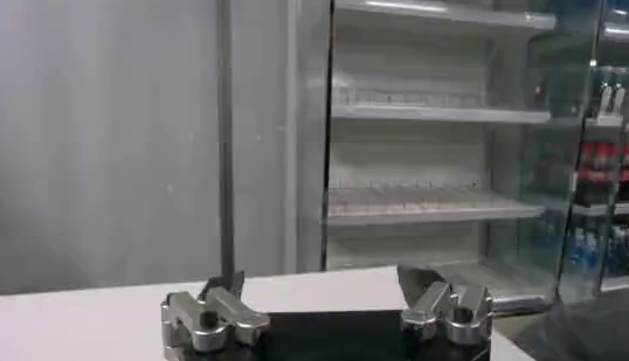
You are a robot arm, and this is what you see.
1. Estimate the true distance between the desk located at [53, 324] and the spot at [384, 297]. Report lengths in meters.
0.45
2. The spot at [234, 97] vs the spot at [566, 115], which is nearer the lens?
spot at [566, 115]
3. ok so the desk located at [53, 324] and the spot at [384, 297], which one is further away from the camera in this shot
spot at [384, 297]
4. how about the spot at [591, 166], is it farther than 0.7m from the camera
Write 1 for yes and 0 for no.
1
